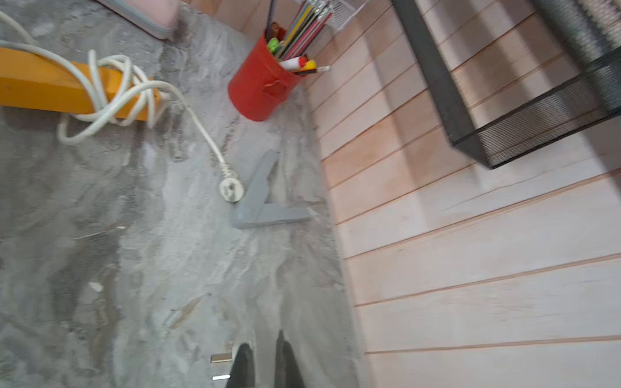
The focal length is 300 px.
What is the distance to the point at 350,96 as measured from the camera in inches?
24.02

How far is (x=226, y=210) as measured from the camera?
0.404 m

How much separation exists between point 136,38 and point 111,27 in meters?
0.035

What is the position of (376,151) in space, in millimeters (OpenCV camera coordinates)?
(114, -72, 554)

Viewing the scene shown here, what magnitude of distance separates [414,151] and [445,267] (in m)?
0.172

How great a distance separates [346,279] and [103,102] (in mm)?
433

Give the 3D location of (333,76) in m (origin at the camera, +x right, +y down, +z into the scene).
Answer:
(0.045, -0.238, 0.651)

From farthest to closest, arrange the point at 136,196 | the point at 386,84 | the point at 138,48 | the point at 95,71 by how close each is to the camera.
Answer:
the point at 386,84 → the point at 138,48 → the point at 136,196 → the point at 95,71

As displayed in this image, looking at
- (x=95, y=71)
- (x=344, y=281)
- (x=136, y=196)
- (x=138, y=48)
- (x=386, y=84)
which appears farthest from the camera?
(x=386, y=84)

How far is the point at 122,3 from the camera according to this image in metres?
0.387

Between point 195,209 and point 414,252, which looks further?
point 414,252

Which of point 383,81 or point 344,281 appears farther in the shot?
point 383,81

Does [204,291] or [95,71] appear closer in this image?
[95,71]

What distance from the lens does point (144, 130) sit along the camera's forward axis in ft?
1.191

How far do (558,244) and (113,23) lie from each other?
633mm

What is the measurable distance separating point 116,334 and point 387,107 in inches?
20.10

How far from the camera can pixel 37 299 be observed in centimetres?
23.0

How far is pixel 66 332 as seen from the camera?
0.773 ft

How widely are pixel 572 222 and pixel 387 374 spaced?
0.308 meters

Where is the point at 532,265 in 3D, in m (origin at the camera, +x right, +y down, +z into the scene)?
(0.255, 0.078, 0.389)

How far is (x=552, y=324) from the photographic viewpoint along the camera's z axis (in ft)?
1.222

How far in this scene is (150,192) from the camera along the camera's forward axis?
33.8cm

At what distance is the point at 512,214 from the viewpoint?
409mm
